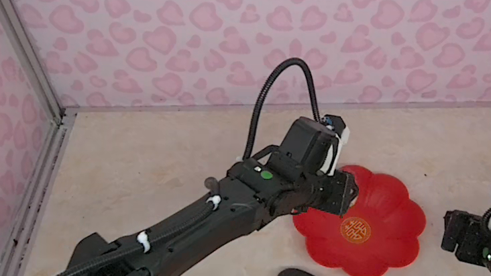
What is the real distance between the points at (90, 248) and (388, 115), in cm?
87.9
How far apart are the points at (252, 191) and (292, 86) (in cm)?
66.0
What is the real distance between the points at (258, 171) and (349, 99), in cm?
67.8
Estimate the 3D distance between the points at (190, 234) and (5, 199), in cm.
71.3
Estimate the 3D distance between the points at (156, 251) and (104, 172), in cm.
66.7
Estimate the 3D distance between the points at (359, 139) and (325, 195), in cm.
45.2
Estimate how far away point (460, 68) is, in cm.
119.6
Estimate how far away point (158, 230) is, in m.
0.529
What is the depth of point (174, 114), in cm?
123.2
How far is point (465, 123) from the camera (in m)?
1.208
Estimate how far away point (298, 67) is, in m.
0.706
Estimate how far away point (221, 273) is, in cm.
95.8
